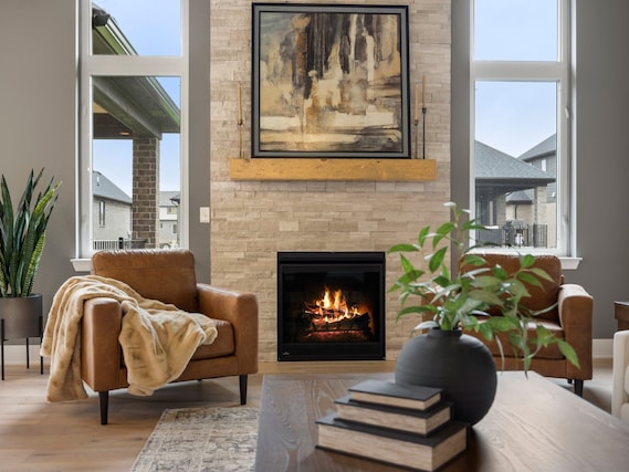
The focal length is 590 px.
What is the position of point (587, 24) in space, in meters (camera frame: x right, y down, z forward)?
(2.06, -1.60, 4.51)

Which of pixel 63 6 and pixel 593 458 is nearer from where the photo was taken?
pixel 593 458

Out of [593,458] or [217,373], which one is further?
[217,373]

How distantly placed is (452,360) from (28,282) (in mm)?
3256

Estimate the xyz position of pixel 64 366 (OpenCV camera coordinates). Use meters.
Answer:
(-1.23, 0.64, 2.91)

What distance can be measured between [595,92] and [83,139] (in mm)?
3853

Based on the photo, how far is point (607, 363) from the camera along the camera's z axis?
13.9 feet

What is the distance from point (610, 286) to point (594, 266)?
0.20m

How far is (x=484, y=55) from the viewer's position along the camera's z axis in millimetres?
4600

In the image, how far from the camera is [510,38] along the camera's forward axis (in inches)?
182

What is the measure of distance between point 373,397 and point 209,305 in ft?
7.19

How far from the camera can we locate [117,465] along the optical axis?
92.0 inches

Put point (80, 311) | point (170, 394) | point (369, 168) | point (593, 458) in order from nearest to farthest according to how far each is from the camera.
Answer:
point (593, 458), point (80, 311), point (170, 394), point (369, 168)

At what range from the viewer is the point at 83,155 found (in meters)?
4.38

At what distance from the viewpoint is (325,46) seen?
4.33 metres

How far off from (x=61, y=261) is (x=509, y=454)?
145 inches

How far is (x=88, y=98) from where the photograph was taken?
4.39m

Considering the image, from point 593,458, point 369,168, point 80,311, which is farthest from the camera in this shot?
point 369,168

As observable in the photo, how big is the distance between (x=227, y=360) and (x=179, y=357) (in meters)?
0.28

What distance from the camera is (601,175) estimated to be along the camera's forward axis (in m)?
4.51

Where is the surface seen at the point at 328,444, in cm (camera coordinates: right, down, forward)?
(3, 50, 143)

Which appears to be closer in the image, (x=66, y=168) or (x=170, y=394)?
(x=170, y=394)

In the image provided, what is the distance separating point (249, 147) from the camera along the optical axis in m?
4.34
